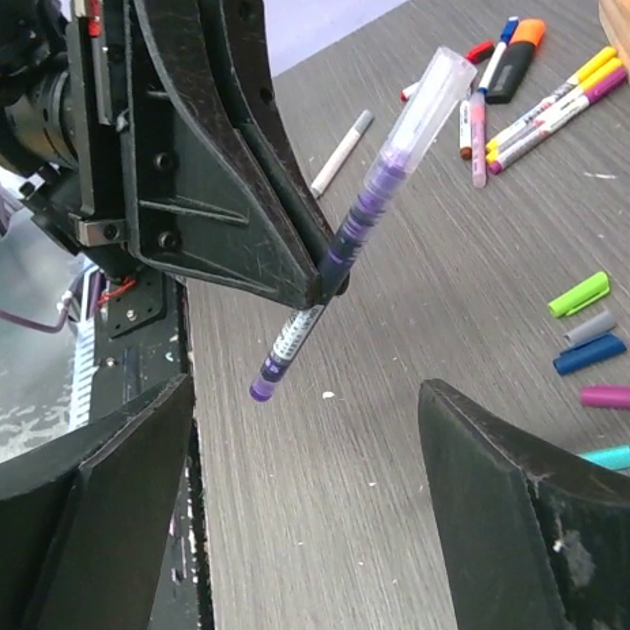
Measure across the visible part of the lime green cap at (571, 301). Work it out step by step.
Actual size ≈ 4.3 cm
Opposite edges: (551, 314), (608, 279)
Apparent size = √((608 − 551)² + (314 − 279)²) = 67 px
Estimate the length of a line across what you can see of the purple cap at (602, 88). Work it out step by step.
Actual size ≈ 3.9 cm
Opposite edges: (588, 99), (626, 70)
Apparent size = √((626 − 588)² + (99 − 70)²) = 48 px
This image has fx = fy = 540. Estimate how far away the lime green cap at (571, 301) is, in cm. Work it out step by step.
Depth = focal length × actual size / apparent size = 540 × 4.3 / 67 = 34.7 cm
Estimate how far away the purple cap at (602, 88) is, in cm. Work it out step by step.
Depth = focal length × actual size / apparent size = 540 × 3.9 / 48 = 43.9 cm
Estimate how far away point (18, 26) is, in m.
0.221
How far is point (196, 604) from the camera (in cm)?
35.8
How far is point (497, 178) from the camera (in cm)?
45.4
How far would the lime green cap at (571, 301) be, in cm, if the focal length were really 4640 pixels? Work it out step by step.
Depth = focal length × actual size / apparent size = 4640 × 4.3 / 67 = 297.8 cm
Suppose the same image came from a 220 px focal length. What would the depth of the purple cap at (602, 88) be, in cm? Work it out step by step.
Depth = focal length × actual size / apparent size = 220 × 3.9 / 48 = 17.9 cm
